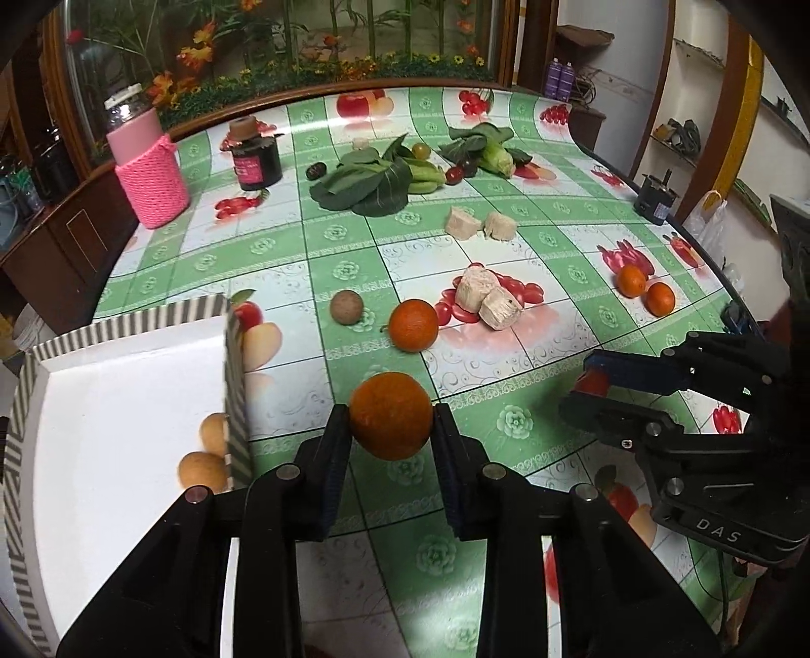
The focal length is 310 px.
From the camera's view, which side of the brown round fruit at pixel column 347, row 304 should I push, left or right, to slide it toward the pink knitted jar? right
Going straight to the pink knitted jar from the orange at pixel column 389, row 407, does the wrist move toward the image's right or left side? left
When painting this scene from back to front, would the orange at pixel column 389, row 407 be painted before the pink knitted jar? no
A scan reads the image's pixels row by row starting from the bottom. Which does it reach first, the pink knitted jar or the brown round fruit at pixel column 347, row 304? the brown round fruit
